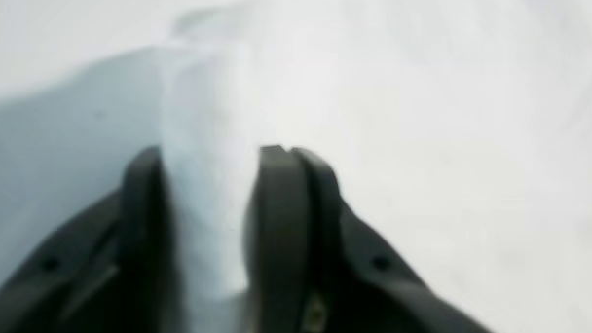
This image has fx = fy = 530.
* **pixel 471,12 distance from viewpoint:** 18.6 cm.
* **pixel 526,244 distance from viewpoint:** 17.8 cm.
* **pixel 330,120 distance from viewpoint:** 15.9 cm.
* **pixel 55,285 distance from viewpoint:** 7.4 cm.
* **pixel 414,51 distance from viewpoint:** 17.4 cm.
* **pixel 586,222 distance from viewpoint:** 19.0 cm.
